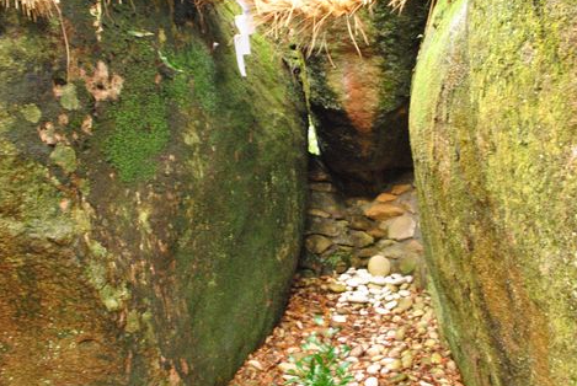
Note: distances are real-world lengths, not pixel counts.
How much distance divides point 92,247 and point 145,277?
0.24 m

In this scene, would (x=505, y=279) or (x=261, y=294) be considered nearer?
(x=505, y=279)

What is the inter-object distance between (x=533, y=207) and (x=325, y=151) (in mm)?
2070

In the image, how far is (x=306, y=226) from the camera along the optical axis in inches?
126

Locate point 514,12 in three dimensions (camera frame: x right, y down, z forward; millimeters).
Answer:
(521, -415, 1161)

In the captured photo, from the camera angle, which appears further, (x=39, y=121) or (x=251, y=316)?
(x=251, y=316)

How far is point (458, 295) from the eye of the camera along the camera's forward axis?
178 cm

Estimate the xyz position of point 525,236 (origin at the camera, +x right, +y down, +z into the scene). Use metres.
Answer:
(0.54, 0.10, 1.15)

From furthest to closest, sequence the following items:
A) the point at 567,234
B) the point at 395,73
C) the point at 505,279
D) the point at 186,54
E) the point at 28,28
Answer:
the point at 395,73 > the point at 186,54 > the point at 28,28 > the point at 505,279 > the point at 567,234

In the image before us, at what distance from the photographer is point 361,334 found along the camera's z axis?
2.55 meters

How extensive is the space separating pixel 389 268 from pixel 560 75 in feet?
7.15

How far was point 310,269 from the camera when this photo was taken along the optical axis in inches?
123

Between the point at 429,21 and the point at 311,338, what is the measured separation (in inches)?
61.3

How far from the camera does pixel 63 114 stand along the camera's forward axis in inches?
63.8

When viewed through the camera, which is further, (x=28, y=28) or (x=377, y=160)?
(x=377, y=160)

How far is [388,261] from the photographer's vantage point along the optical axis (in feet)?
10.1

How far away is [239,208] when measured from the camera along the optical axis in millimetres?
2299

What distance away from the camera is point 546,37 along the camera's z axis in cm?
104

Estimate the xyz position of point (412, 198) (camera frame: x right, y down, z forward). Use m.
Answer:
(0.75, 0.03, 3.07)

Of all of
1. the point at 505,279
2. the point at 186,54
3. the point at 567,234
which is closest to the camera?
the point at 567,234

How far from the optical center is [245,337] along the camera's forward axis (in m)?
2.30

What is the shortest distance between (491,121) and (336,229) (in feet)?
6.49

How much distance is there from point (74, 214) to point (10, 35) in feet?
1.82
